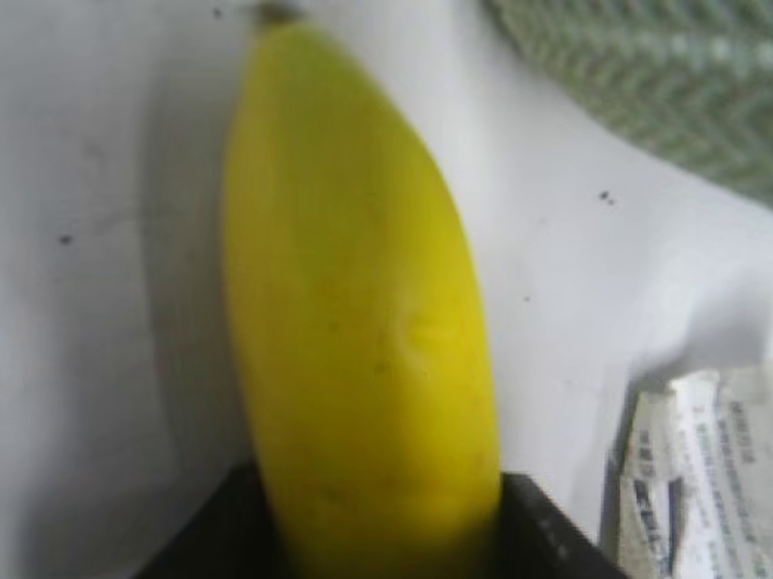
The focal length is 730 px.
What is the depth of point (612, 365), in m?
0.140
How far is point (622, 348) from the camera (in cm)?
14.0
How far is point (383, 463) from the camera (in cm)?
9.0
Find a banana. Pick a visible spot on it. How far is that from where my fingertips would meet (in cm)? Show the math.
Where the fingertips would meet: pixel (380, 543), depth ≈ 12.0 cm
Banana: pixel (355, 308), depth ≈ 8.7 cm
Ahead = object depth - fingertip depth = 8.7 - 12.0 = -3.3 cm
Right of the fingertips ≈ -0.4 cm
Down from the fingertips ≈ -3.8 cm
Distance = sqrt(ahead^2 + right^2 + down^2) = sqrt((-3.3)^2 + (-0.4)^2 + (-3.8)^2) = 5.0 cm
